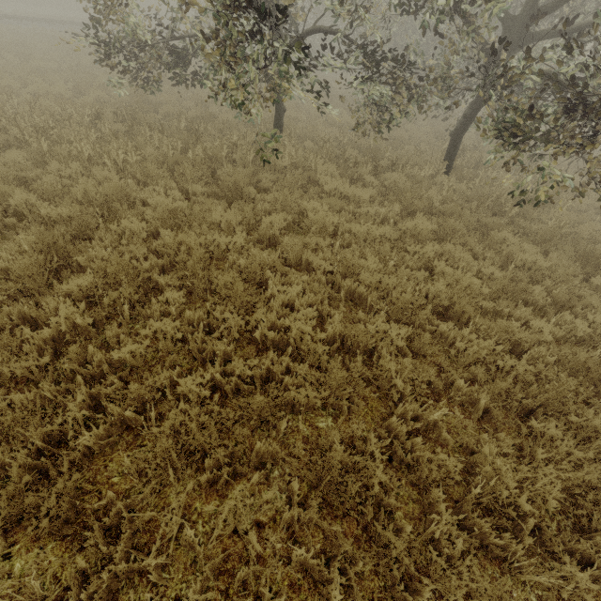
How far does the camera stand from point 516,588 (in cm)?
271

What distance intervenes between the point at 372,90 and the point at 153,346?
8.06m

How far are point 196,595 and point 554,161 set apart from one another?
788 centimetres

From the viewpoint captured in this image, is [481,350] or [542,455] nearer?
[542,455]

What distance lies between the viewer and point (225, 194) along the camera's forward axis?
7234 millimetres

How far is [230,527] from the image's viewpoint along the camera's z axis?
9.07 feet

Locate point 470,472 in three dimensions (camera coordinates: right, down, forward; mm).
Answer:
(1924, 1956, 3410)

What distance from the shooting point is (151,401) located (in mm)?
3365

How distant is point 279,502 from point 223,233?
475cm

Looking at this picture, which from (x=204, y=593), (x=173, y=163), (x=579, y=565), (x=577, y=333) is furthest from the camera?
(x=173, y=163)

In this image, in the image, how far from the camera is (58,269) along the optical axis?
4691mm

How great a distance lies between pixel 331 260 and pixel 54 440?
4454 millimetres

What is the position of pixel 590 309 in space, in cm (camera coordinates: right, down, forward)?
(525, 16, 544)

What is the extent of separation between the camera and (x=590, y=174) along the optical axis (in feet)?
18.7

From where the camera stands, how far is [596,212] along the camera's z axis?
9914 mm

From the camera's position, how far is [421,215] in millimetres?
6816

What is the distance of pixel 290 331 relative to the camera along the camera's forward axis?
4121 mm

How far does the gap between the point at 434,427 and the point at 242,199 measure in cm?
618

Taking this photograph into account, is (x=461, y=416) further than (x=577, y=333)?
No

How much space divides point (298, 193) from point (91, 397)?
5.95 m

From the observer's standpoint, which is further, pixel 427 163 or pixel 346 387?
pixel 427 163

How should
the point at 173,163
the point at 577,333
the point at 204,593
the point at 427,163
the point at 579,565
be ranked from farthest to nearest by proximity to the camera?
the point at 427,163 > the point at 173,163 > the point at 577,333 > the point at 579,565 > the point at 204,593

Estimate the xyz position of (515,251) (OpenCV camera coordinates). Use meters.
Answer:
(4.55, -1.05, 6.37)
